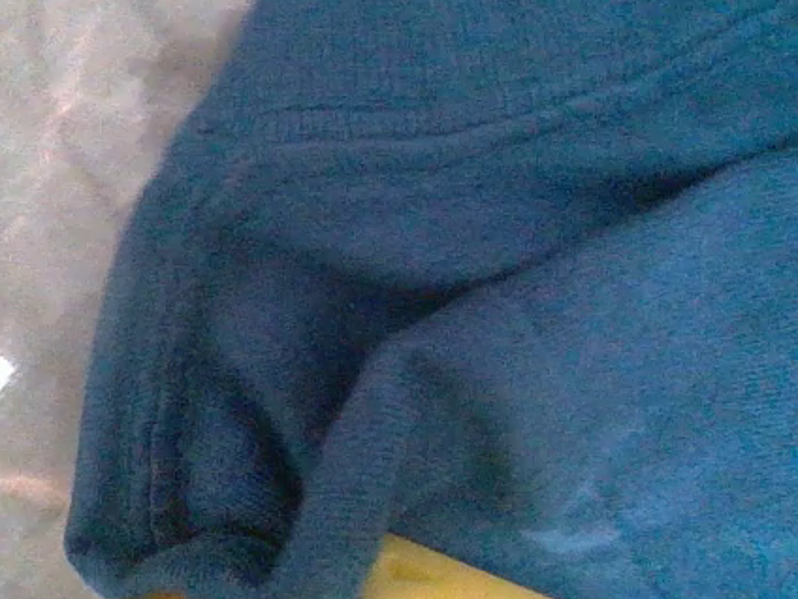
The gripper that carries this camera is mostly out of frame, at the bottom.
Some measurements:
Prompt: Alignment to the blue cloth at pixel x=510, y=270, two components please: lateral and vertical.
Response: 24 millimeters to the right, then 37 millimeters up.

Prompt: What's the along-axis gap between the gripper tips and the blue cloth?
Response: 12 millimeters.

